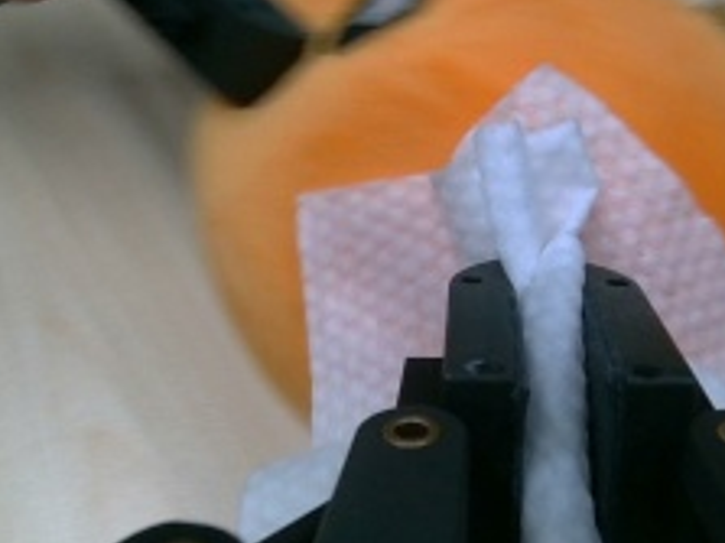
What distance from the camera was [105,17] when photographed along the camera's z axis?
297 millimetres

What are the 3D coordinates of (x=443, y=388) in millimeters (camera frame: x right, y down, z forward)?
(9, 12, 73)

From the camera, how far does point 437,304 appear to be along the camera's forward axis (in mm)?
109

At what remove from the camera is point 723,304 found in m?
0.100

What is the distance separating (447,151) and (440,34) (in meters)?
0.020

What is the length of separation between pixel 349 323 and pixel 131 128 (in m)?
0.175

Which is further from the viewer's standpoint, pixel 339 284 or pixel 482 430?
pixel 339 284

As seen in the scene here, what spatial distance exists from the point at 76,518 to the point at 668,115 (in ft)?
0.516

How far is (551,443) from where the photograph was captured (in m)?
0.080

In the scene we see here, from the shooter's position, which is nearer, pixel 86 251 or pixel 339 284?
pixel 339 284

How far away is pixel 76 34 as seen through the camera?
0.292m

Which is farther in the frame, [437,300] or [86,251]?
[86,251]

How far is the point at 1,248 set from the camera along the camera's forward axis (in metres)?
0.229

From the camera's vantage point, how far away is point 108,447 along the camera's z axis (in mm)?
186

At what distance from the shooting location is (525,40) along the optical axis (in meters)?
0.115

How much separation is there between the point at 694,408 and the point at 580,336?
0.071 feet

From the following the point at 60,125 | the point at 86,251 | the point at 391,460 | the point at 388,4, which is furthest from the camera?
the point at 60,125

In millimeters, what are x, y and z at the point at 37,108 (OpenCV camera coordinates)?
(-112, -57, 266)

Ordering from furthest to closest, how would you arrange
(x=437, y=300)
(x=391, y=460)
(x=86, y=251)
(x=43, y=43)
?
(x=43, y=43) → (x=86, y=251) → (x=437, y=300) → (x=391, y=460)

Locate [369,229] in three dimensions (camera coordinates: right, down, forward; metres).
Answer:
(0.001, -0.007, 0.110)

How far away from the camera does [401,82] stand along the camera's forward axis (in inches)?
4.60

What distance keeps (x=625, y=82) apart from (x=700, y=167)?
0.059 feet

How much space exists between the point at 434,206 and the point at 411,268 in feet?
0.033
